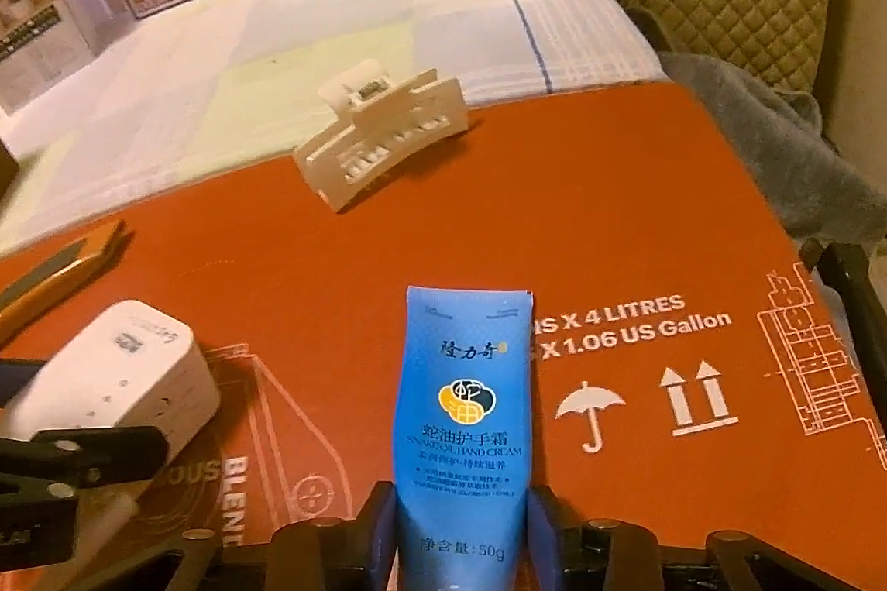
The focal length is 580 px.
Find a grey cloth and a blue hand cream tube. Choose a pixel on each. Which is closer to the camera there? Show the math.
Grey cloth: at (771, 128), depth ≈ 49.5 cm
Blue hand cream tube: at (465, 405), depth ≈ 16.5 cm
Comparison: 16.5 < 49.5
Closer to the camera: blue hand cream tube
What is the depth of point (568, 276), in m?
0.225
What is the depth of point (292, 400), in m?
0.216
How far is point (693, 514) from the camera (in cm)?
16.7
